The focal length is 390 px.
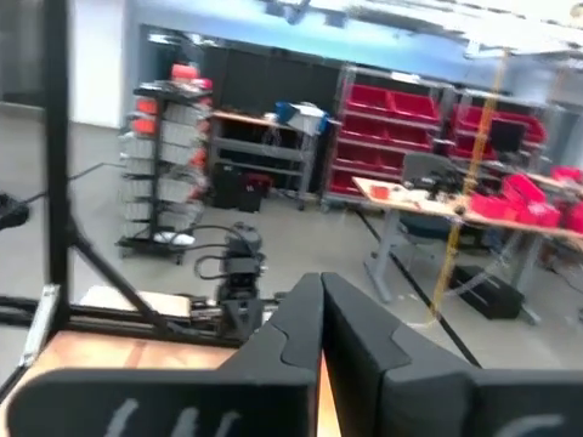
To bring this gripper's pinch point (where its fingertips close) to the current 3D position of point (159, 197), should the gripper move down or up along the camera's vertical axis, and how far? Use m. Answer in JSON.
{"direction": "up", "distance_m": 0.168}

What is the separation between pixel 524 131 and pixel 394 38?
199.9cm

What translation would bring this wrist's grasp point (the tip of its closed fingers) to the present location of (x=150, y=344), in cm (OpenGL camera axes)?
(-30.5, -24.5, -70.3)

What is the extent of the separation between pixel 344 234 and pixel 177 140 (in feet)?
6.944

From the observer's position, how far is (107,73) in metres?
4.972

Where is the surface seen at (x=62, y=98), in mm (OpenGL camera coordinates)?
(-387, 202, -648)

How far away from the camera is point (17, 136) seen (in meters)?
4.896

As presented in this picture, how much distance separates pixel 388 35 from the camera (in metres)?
4.852

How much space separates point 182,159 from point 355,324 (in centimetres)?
271.8

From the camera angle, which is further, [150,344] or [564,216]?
[564,216]

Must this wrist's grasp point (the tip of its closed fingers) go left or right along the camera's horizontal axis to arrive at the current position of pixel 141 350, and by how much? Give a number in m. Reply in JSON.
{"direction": "left", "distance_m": 0.315}

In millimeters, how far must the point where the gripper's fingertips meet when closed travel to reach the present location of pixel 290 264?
3144

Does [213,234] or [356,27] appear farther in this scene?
[356,27]

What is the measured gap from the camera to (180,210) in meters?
3.013

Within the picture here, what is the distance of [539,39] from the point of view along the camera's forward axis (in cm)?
450.6

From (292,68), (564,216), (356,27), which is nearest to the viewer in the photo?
(564,216)

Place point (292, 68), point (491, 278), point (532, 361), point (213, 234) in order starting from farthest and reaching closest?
point (292, 68) > point (213, 234) > point (491, 278) > point (532, 361)

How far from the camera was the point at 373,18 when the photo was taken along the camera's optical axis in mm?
4781

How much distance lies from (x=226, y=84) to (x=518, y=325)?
3529 millimetres

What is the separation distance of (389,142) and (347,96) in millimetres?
680

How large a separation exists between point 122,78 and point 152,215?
3101 millimetres

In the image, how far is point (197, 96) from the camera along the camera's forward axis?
2.654 m

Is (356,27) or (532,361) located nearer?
(532,361)

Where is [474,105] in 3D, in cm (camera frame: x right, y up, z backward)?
(206.5, 128.5, -448.7)

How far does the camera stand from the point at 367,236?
420.0cm

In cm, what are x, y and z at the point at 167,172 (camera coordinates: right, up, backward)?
(-88.6, 32.3, -276.4)

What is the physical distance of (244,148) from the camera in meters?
4.194
